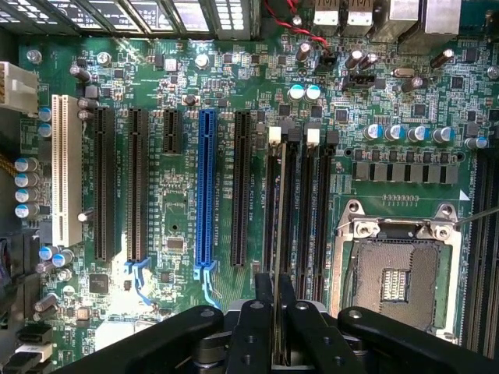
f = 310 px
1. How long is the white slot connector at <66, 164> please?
8.4 centimeters
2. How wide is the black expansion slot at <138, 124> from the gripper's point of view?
1.2 centimeters
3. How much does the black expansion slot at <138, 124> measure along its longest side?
8.7 centimeters
